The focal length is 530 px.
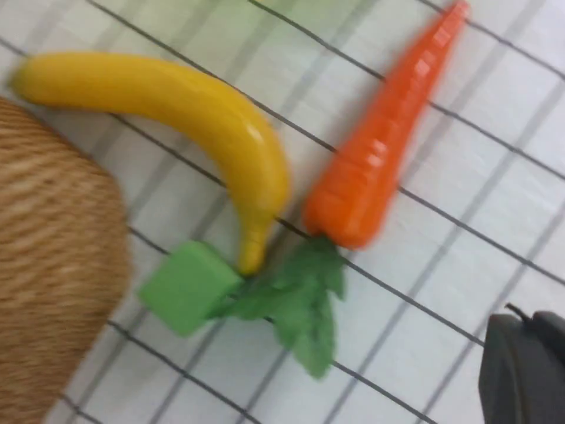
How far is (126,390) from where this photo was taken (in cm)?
29.5

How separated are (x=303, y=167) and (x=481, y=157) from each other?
94 mm

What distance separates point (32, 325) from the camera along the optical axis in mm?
221

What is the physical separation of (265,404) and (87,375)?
0.328 ft

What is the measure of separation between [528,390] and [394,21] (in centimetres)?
24.7

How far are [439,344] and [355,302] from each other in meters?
0.048

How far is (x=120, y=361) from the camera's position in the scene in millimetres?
297

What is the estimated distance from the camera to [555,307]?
0.854ft

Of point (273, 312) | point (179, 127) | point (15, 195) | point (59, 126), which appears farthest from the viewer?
point (59, 126)

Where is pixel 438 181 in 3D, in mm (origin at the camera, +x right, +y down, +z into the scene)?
(82, -16, 276)

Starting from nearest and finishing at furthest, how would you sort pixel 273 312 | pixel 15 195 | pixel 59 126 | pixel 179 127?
pixel 15 195 < pixel 273 312 < pixel 179 127 < pixel 59 126

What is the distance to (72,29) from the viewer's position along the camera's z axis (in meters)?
0.328

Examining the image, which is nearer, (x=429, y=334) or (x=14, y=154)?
(x=14, y=154)

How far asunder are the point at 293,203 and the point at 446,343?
0.356 feet

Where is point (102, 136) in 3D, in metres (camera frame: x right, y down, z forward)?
(-0.103, -0.043, 0.313)

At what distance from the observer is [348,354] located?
0.276 m

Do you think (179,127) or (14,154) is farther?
(179,127)

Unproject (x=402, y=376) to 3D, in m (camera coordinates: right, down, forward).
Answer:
(0.062, 0.085, 0.270)

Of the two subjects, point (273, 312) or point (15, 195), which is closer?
point (15, 195)

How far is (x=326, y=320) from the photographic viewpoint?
9.79 inches

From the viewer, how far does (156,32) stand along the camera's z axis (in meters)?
0.317

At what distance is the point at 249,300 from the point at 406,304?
0.082 m

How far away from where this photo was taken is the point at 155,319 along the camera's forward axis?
0.295 metres
